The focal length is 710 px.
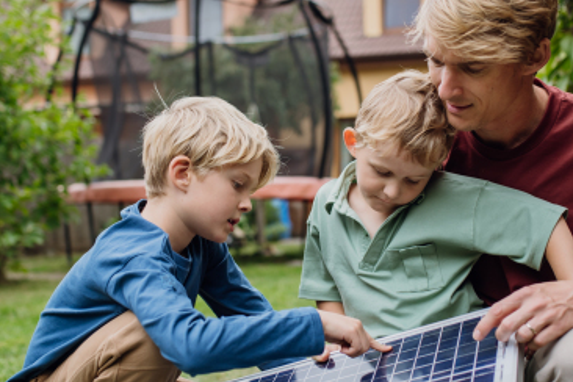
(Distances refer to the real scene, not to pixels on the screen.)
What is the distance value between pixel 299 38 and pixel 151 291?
7.91 m

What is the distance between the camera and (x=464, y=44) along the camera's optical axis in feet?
5.35

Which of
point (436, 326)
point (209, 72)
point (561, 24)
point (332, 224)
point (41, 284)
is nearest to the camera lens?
point (436, 326)

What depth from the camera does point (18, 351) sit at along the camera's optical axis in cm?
387

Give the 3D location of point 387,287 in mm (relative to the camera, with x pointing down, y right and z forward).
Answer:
(244, 257, 1798)

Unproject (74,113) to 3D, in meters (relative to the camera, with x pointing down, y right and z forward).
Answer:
(-0.76, -2.06, 7.09)

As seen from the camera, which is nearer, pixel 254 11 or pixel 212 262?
pixel 212 262

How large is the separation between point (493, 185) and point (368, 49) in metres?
11.1

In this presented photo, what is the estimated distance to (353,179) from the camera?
2000 millimetres

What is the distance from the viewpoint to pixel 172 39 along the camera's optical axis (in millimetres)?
9182

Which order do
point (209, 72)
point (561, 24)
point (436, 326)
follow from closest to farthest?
point (436, 326)
point (561, 24)
point (209, 72)

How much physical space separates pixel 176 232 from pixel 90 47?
7798mm

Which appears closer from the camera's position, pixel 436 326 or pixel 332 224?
pixel 436 326

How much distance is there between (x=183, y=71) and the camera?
8.76m

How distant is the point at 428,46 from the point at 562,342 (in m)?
0.75

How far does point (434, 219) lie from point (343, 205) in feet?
0.86

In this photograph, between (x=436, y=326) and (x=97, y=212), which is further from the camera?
(x=97, y=212)

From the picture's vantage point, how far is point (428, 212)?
1.78 metres

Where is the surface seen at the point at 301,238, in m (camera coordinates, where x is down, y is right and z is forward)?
(0.77, 0.24, 11.51)

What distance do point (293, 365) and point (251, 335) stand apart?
39cm

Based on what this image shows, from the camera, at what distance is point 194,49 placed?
26.8ft

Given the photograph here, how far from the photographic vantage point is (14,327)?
14.8 feet

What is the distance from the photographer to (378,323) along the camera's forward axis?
182 centimetres
